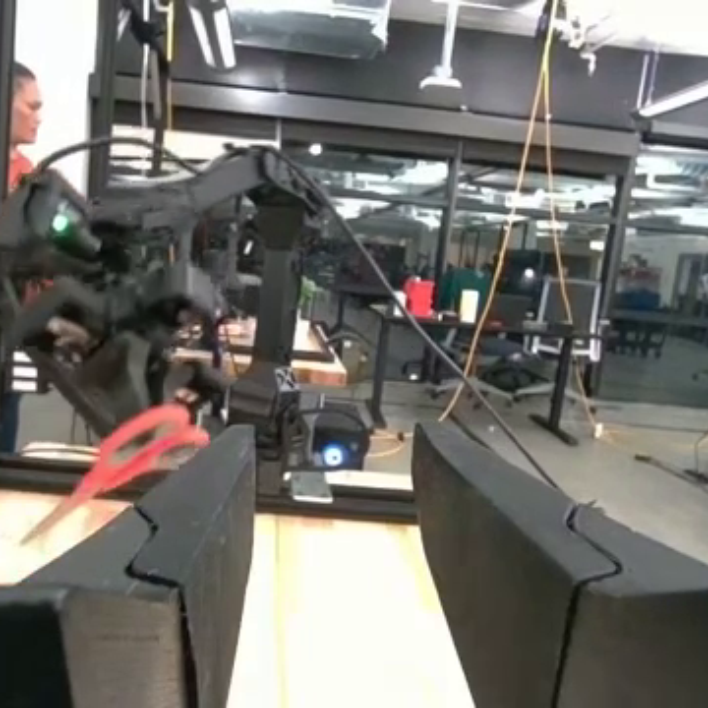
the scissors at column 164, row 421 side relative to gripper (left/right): Left.
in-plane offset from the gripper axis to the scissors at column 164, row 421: Left 9.7 cm, down 15.3 cm.
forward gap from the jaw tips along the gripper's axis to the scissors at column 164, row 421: 31.3 cm.
